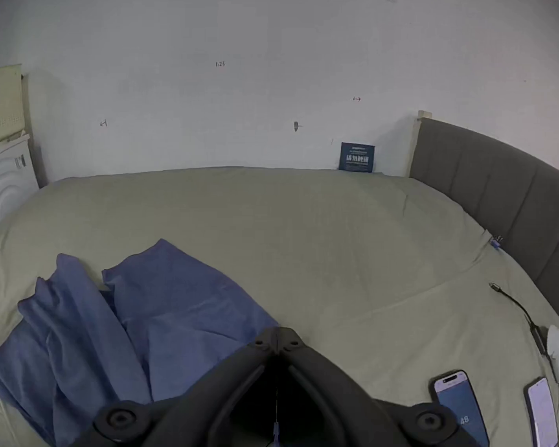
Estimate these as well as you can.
checking depth order, pixel [460, 148] or pixel [113, 173] nearer the camera?

Pixel [460, 148].

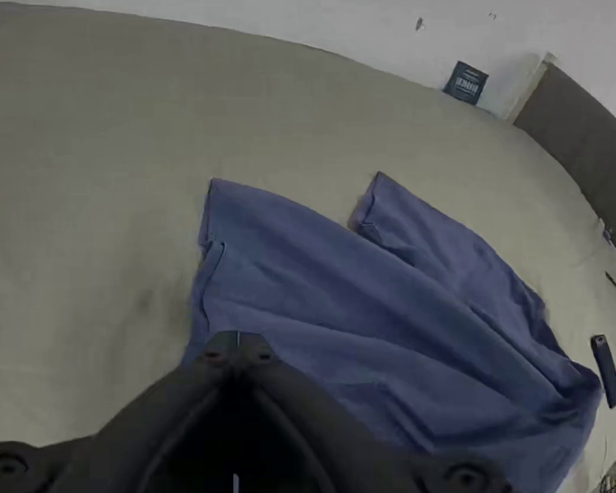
checking depth order, pixel [185, 353] or pixel [518, 189] nearer the camera?

Pixel [185, 353].

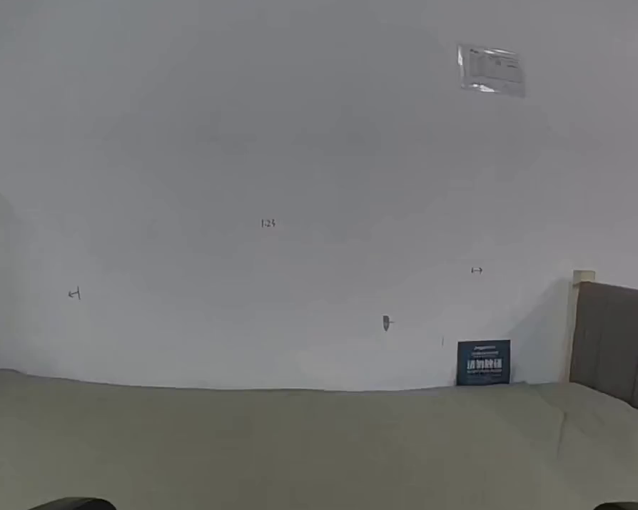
checking depth order, pixel [425, 493] or pixel [452, 391] nearer the camera?

Pixel [425, 493].

